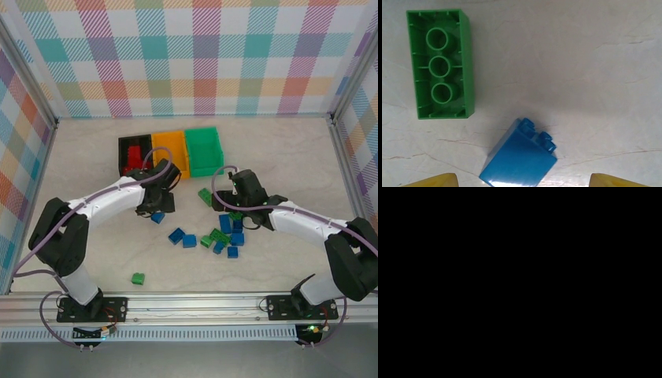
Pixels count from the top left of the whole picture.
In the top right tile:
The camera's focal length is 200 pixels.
The upside-down green brick at [440, 64] is on the left or the right of the end effector?
Answer: left
Give the up/down error between the gripper's forward axis and the upside-down green brick at [440, 64], measured in the wrist camera view.
Answer: up by 0.042m
Tell me how much farther the gripper must advance to line up with the upside-down green brick at [440, 64].
Answer: 0.057m
distance from fingertips to the tipped blue brick at [518, 166]?
Answer: 0.027m
